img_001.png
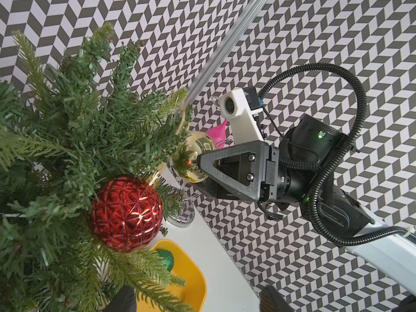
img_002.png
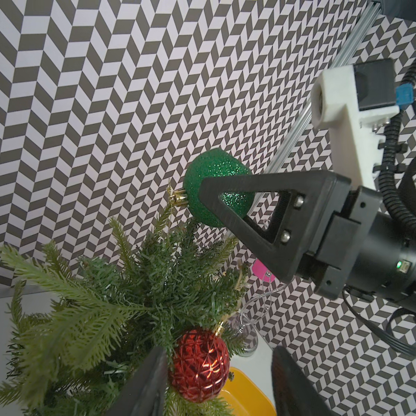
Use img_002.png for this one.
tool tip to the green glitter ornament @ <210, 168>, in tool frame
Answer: Travel 0.004 m right, 0.044 m up and 0.101 m forward.
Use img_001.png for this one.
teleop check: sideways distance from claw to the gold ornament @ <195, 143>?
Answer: Best guess: 0.012 m right.
